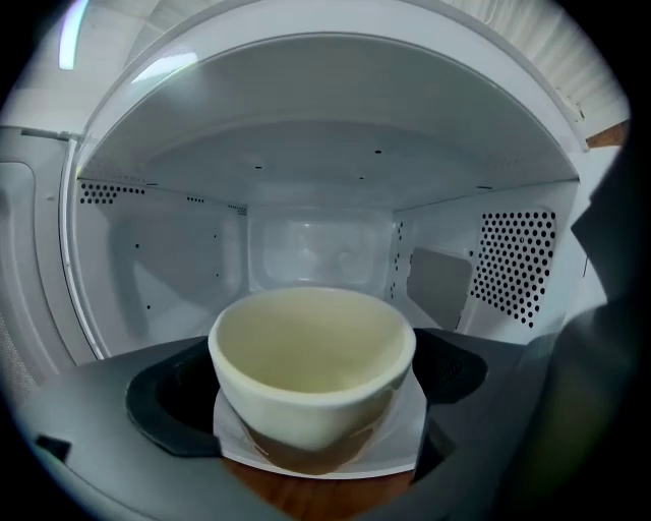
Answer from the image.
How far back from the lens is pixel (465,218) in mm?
221 millimeters.

